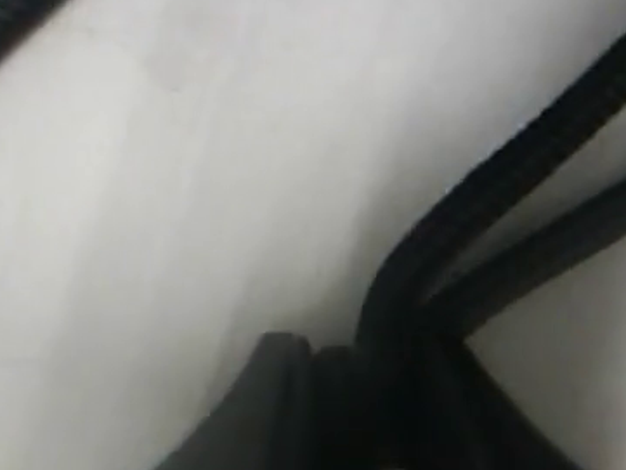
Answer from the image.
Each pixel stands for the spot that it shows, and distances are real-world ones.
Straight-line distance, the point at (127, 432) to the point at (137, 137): 4.8 centimeters.
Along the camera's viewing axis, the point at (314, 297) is 13.7 centimeters out.
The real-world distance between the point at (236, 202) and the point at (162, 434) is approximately 4.0 centimeters.
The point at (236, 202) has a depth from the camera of 13.7 centimeters.
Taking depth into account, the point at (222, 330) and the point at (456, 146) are 4.8 centimeters apart.
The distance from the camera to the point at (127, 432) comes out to 14.4 centimeters.
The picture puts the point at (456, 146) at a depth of 13.1 centimeters.
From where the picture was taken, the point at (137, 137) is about 13.9 centimeters away.
